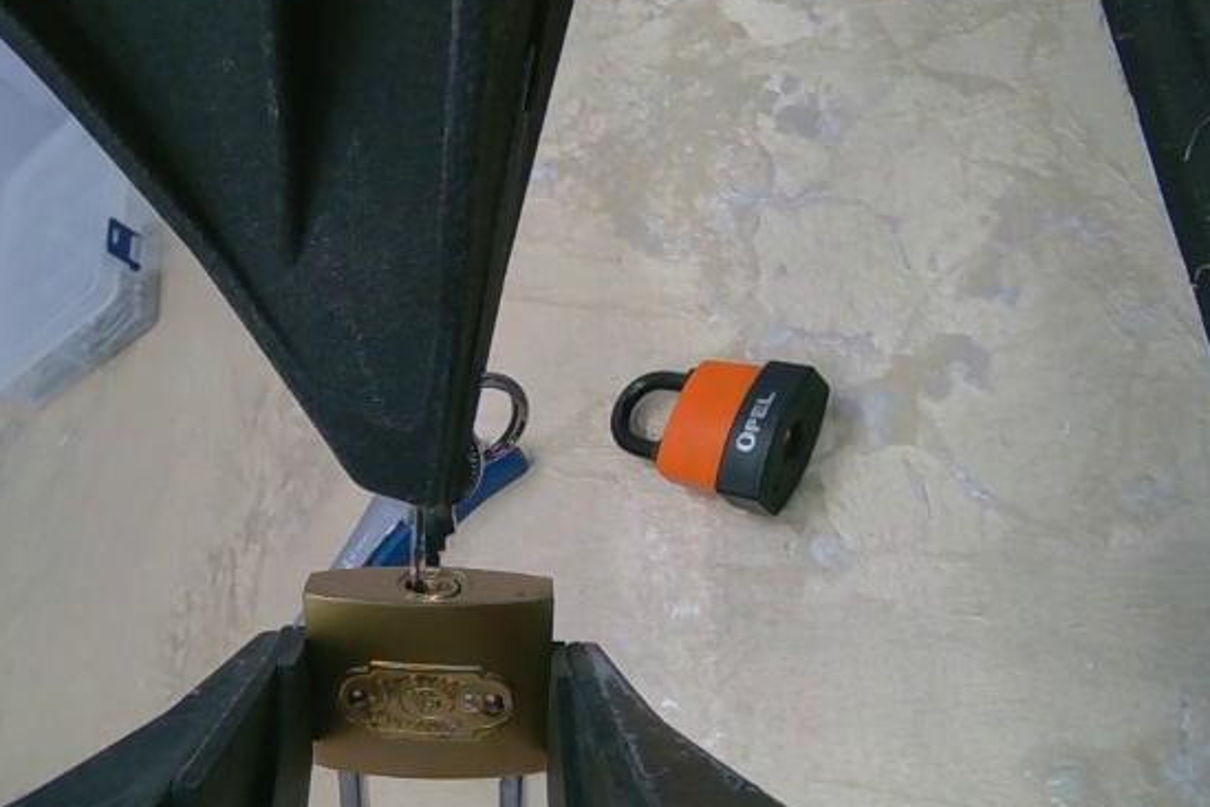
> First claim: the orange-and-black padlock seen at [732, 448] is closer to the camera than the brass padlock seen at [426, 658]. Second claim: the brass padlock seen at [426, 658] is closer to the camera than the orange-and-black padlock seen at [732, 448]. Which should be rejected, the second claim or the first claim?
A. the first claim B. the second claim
A.
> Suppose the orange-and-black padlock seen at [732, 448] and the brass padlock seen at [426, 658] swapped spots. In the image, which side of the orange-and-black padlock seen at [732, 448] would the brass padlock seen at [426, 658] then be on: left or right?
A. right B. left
A.
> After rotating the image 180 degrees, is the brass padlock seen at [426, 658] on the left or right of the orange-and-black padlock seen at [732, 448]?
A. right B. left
A.
